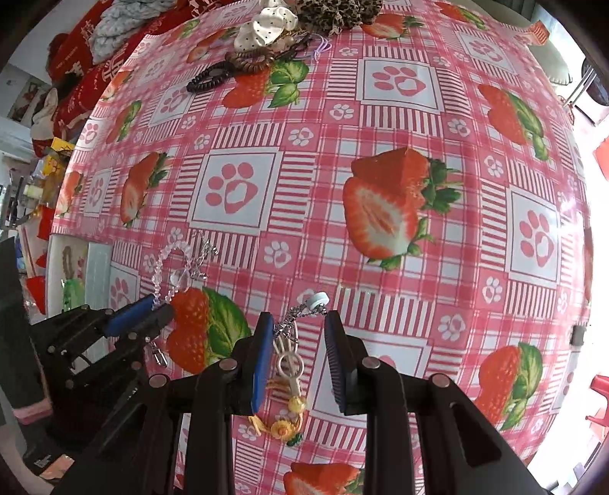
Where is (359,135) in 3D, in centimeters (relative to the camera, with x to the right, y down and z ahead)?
(4.2, -8.6, 16.3)

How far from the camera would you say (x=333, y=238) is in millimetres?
156

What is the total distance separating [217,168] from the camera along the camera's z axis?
18.6 centimetres

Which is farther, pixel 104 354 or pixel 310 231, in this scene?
pixel 104 354

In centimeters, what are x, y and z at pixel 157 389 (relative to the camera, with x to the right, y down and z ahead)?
(-5.0, 4.8, 5.8)

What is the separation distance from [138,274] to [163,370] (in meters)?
0.10

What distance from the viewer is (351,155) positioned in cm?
16.2

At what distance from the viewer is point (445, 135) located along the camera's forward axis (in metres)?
0.15

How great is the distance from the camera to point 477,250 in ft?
0.43

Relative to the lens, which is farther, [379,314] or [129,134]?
[129,134]

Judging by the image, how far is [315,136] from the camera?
0.17 metres

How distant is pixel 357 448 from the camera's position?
0.13m

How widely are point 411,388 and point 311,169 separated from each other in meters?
0.15

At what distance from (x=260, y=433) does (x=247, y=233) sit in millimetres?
163

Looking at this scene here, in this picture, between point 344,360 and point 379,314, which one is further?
point 379,314

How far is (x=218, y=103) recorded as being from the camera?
0.20 metres

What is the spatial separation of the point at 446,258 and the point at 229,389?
0.14 m

